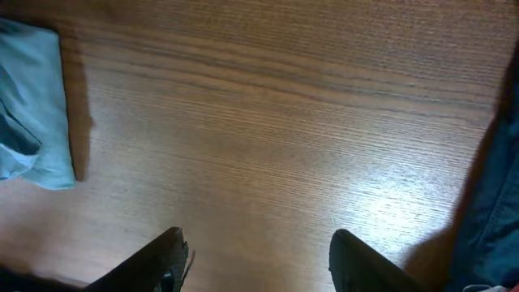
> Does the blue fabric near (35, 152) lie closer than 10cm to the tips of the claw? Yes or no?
no
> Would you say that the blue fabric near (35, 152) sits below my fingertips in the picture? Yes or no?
no
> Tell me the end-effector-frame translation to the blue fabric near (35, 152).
left by 20.1cm, down by 3.3cm, forward by 13.7cm
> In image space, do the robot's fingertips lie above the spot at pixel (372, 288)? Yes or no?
yes
